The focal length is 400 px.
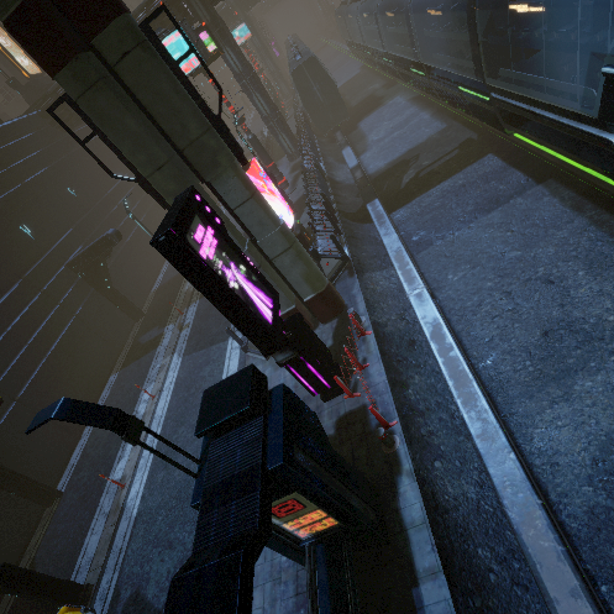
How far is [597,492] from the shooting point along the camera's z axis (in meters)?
6.62

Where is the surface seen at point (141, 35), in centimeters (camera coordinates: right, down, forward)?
(-347, -574, 913)

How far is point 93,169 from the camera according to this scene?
31.0 meters

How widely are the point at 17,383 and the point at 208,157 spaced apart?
45.7 feet

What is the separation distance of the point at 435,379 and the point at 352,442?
292 centimetres

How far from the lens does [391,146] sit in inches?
976

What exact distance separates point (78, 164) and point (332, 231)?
71.9 ft

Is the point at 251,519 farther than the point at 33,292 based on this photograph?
No

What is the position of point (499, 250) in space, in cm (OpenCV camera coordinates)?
(632, -182, 1263)

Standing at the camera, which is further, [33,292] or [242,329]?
[33,292]

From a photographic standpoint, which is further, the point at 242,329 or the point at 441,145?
the point at 441,145

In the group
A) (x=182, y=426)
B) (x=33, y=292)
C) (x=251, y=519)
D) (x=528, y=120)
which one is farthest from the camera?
(x=33, y=292)

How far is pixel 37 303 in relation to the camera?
2046cm

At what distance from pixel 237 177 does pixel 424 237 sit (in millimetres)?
8194

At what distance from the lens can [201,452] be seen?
21.9 feet

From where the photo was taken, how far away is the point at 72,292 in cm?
2269

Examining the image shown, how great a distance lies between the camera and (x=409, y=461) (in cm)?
806

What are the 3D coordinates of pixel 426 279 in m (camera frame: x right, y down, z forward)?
(4.26, -0.92, 13.74)

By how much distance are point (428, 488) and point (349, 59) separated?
62.6m

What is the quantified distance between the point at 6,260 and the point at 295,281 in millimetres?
16470

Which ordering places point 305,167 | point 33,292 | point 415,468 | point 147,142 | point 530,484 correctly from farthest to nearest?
point 305,167 → point 33,292 → point 147,142 → point 415,468 → point 530,484

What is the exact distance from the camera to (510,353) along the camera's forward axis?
968cm

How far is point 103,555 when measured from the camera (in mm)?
11718
